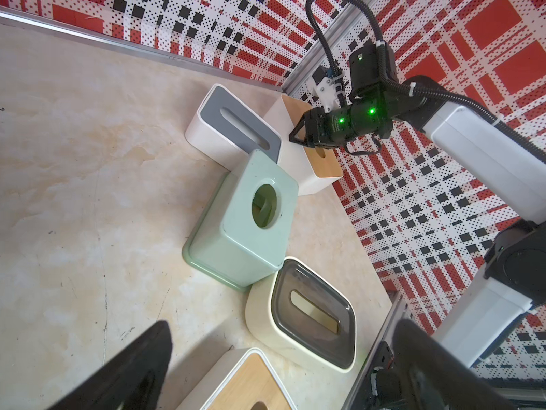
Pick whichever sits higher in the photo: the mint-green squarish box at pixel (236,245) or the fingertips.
the mint-green squarish box at pixel (236,245)
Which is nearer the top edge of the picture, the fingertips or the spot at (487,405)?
the fingertips
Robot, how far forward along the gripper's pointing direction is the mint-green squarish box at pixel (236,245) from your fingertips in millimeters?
approx. 176 mm
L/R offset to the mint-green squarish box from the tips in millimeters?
57 mm left
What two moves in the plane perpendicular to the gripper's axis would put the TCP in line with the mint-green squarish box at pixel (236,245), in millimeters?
57 mm left, 89 mm down
